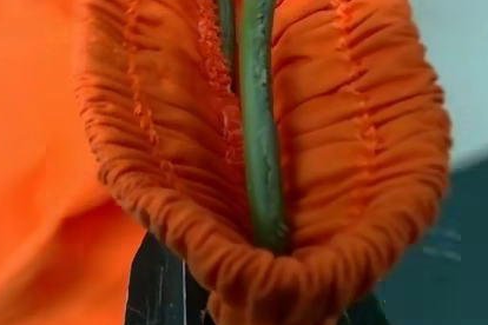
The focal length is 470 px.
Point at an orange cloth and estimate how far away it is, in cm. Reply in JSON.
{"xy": [360, 114], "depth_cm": 7.1}
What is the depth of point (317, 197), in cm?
6.9
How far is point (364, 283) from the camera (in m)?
0.062
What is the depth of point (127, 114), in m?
0.072
